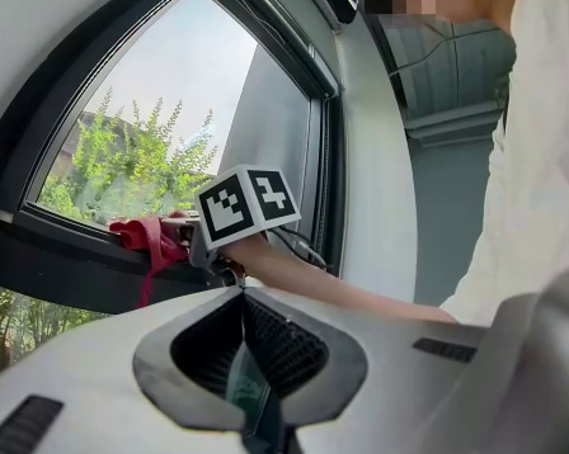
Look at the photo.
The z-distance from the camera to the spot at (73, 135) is 0.158 metres.
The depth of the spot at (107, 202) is 0.226 metres.
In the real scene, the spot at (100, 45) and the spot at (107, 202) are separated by 0.245 metres, point to point.
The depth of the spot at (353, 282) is 0.598 metres.
